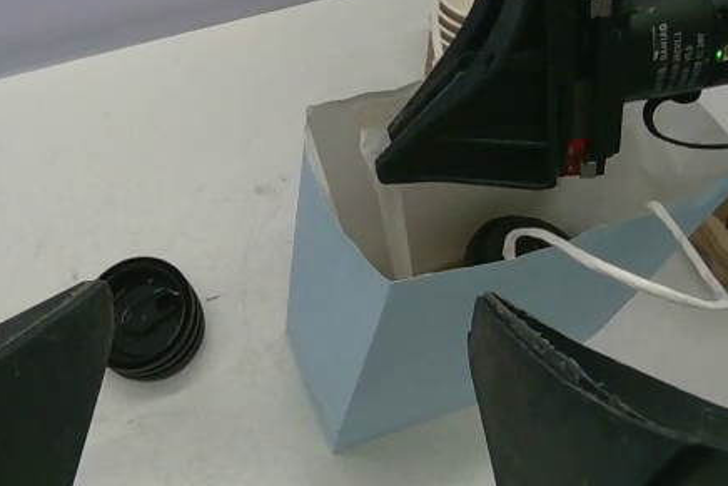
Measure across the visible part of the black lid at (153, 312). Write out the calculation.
Real size ≈ 9.3 cm
Endpoints: (148, 258), (160, 378)
Size in pixels = √((160 − 148)² + (378 − 258)²) = 121 px
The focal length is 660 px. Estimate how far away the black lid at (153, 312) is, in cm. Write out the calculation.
Depth = focal length × real size ÷ size in pixels = 660 × 9.3 ÷ 121 = 50.7 cm
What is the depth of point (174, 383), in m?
0.53
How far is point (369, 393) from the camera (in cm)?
40.0
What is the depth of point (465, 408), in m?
0.53
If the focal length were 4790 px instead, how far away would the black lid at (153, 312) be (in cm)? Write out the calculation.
Depth = focal length × real size ÷ size in pixels = 4790 × 9.3 ÷ 121 = 368.2 cm
